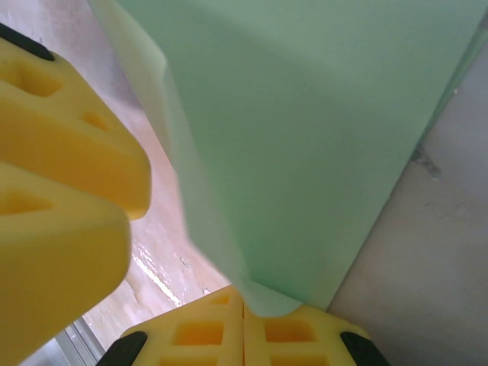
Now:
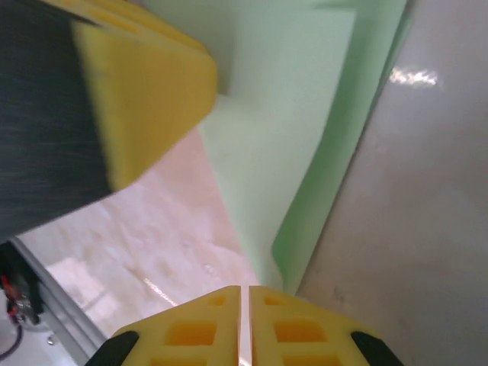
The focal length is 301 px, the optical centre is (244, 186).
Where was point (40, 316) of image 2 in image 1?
hidden
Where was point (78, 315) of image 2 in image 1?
hidden
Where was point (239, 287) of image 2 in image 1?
moved
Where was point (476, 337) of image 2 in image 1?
out of view
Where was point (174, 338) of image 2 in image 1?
on the gripper
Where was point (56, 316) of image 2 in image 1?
hidden
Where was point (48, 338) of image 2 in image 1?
hidden
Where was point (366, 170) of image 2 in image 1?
[436, 226]
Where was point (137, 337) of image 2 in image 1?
on the gripper
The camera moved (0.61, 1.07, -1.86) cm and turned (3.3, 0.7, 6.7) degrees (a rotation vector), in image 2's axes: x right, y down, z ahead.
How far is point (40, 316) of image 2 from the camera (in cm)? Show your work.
In image 1: hidden, so can't triangulate
Estimated depth ≈ 32.1 cm
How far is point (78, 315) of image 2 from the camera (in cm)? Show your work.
In image 1: hidden, so can't triangulate
Estimated depth ≈ 24.7 cm
